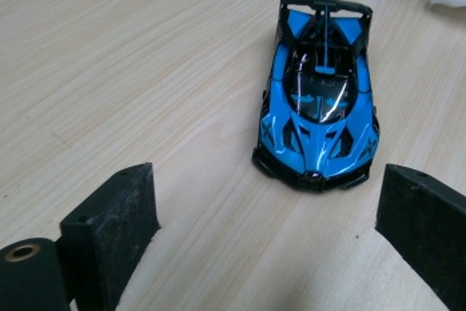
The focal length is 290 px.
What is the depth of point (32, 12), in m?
0.258
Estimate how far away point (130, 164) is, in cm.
17.1
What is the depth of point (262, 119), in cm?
16.8
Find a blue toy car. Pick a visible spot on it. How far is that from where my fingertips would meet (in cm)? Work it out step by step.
Where the fingertips would meet: at (266, 179), depth ≈ 11.4 cm
Blue toy car: at (315, 150), depth ≈ 15.7 cm
Forward = object depth - fingertip depth = 15.7 - 11.4 = 4.3 cm
Right of the fingertips ≈ 3.1 cm
Down from the fingertips ≈ -1.3 cm
Total distance = √(forward² + right² + down²) = √(4.3² + 3.1² + (-1.3)²) = 5.5 cm
